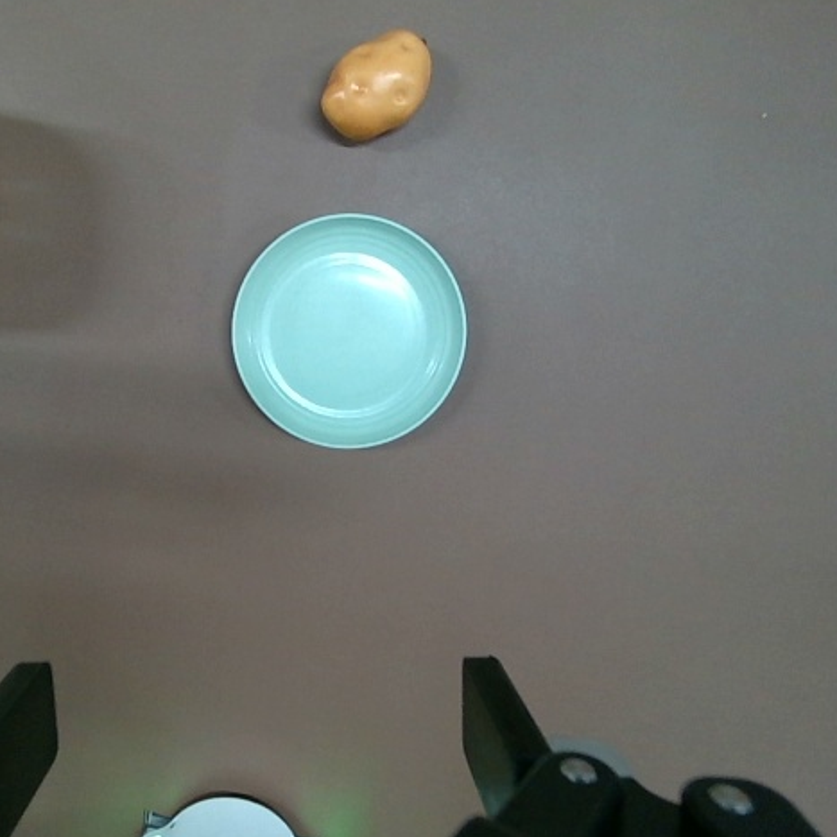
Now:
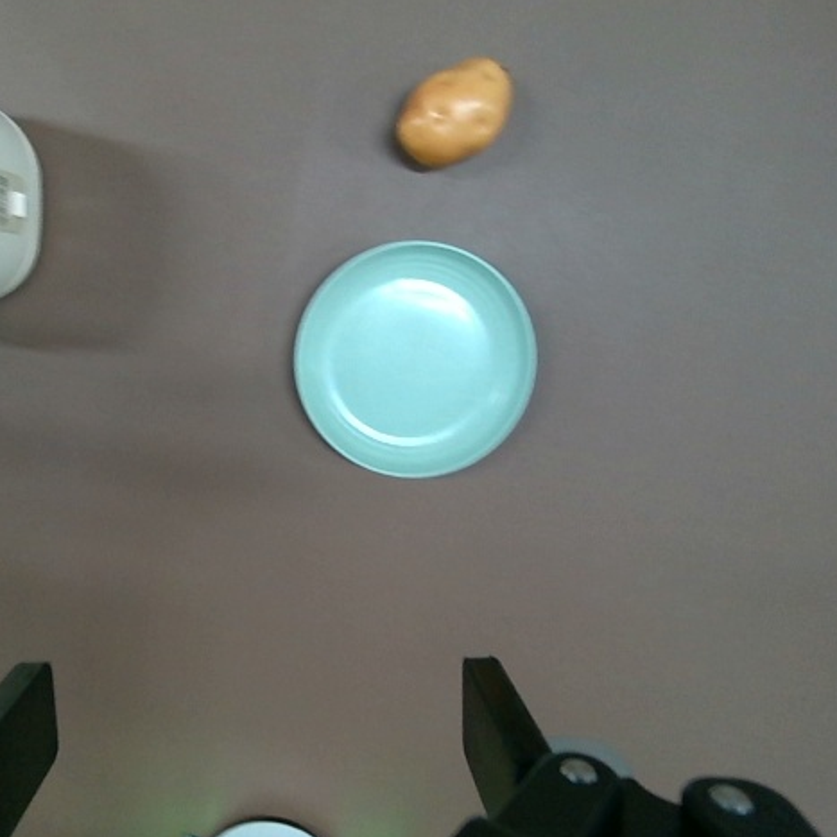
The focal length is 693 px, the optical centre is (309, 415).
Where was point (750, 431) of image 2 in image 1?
[685, 393]
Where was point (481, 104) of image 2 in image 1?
[400, 76]
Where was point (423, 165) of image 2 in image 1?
[349, 139]
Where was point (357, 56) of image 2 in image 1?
[281, 33]
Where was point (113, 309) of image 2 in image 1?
[53, 291]
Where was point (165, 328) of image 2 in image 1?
[105, 309]
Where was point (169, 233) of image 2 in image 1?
[104, 215]
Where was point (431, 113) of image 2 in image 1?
[352, 86]
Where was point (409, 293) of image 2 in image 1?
[342, 265]
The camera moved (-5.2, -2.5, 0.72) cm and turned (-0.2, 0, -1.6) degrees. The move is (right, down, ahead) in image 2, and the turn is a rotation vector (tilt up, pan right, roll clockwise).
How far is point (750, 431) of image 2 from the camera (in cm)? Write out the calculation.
In image 1: (685, 393)
Lens distortion: small
Corrected for the turn = (685, 393) rotated by (0.2, 0, 1.6) degrees = (686, 401)
Parallax in x = 686 − 750 = -64 px
Pixels from centre = 686 − 309 = 377 px
Depth = (focal length × move right − pixels from centre × move ahead) / parallax = (693 × (-5.2) − 377 × 0.72) / (-64) = (-3603.6 − 271.44) / (-64) = -3875.04 / (-64) = 60.5 cm
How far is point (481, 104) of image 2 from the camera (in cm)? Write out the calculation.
In image 1: (400, 76)
Lens distortion: small
Corrected for the turn = (400, 76) rotated by (0.2, 0, 1.6) degrees = (410, 76)
Parallax in x = 410 − 481 = -71 px
Pixels from centre = 410 − 309 = 101 px
Depth = (focal length × move right − pixels from centre × move ahead) / parallax = (693 × (-5.2) − 101 × 0.72) / (-71) = (-3603.6 − 72.72) / (-71) = -3676.32 / (-71) = 51.8 cm
